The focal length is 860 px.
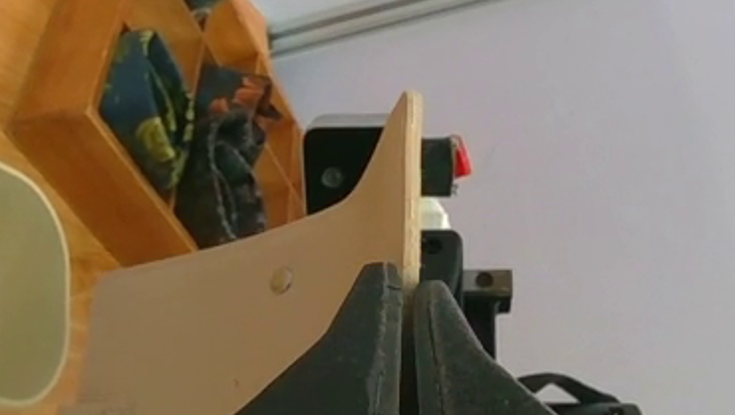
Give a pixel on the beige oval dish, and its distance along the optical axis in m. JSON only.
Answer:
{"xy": [38, 275], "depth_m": 0.400}

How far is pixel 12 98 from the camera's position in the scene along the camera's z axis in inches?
18.43

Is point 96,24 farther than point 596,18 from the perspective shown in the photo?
No

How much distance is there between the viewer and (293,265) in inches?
6.76

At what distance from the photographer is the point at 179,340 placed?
0.589 feet

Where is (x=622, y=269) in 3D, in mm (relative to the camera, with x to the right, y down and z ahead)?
(262, 63, 866)

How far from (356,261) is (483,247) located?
2.492 ft

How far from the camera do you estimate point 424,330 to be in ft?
0.366

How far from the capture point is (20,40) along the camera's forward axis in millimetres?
485

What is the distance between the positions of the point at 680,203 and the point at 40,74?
2.080 feet

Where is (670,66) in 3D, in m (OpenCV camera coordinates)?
(0.323, -0.151, 0.892)

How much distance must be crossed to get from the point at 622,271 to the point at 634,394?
0.123m

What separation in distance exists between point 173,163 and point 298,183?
0.960 feet

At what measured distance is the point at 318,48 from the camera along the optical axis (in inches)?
39.65

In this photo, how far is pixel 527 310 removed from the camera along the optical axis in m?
0.883

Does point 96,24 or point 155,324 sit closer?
point 155,324

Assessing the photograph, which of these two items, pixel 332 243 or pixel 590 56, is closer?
pixel 332 243

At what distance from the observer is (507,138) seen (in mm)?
925

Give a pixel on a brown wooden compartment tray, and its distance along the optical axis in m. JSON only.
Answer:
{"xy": [88, 38], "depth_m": 0.489}
